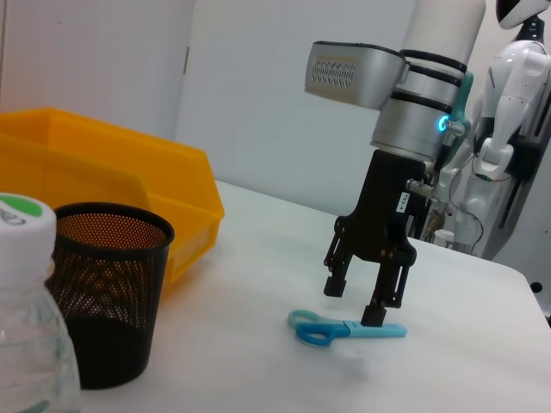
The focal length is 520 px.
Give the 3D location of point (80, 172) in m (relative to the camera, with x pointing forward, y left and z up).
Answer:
(0.433, 0.155, 0.030)

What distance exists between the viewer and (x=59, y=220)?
0.360 metres

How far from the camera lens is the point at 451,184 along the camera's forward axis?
2172mm

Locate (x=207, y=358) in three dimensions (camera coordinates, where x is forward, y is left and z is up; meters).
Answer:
(0.411, 0.048, -0.117)

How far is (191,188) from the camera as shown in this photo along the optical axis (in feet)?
1.798

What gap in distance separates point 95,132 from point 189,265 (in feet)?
0.603

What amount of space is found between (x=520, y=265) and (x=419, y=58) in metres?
1.790

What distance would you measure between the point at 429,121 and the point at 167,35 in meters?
0.523

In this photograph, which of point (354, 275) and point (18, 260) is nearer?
point (18, 260)

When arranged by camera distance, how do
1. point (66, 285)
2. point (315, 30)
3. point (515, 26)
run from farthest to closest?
point (515, 26) → point (315, 30) → point (66, 285)

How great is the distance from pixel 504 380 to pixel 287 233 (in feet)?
1.073

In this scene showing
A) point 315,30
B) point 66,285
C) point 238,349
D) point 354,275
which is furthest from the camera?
point 315,30

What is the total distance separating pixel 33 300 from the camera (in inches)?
6.41

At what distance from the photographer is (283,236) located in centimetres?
70.6

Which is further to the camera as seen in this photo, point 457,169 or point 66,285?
point 457,169

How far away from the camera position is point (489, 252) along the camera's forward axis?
6.622ft

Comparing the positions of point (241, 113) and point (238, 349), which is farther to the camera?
point (241, 113)

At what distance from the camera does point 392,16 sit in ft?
2.536

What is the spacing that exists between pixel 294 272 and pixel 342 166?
0.303 m

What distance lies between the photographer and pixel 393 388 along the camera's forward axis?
427mm

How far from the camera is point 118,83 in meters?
0.702

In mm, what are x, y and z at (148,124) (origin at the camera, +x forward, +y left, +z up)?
(817, 187, 131)

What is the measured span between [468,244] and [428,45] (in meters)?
1.586
